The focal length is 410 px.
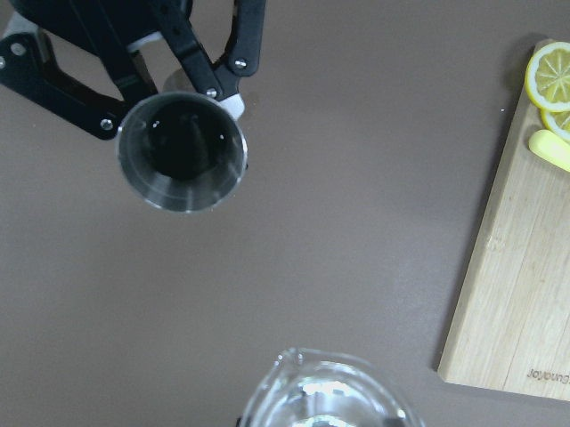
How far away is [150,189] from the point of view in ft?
0.54

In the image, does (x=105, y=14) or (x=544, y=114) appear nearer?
(x=105, y=14)

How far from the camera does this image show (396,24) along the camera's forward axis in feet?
1.16

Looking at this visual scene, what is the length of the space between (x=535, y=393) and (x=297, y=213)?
1.005 ft

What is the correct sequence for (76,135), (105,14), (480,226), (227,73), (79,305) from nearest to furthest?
1. (105,14)
2. (227,73)
3. (76,135)
4. (79,305)
5. (480,226)

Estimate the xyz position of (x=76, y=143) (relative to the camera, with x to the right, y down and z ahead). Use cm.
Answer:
(-17.5, -5.7, 34.2)

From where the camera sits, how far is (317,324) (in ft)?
1.29

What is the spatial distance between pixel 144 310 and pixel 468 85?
1.165ft

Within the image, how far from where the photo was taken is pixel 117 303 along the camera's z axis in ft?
1.21

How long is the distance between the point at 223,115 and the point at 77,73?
0.790 feet

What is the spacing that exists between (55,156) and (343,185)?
0.810ft

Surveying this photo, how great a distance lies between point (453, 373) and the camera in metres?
0.40

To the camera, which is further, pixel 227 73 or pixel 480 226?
pixel 480 226

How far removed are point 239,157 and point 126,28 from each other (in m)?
0.07

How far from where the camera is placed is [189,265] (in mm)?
371

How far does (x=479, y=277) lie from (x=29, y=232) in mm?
404

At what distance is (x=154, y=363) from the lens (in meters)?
0.38

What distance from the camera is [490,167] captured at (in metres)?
0.39

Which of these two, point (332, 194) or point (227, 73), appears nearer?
point (227, 73)

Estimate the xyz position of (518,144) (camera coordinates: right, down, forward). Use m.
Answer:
(0.208, -0.061, 0.367)

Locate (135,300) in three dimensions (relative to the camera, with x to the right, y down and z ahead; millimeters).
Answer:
(-135, 80, 371)

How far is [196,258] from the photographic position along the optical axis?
371 millimetres

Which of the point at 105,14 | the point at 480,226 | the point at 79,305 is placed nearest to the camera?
the point at 105,14
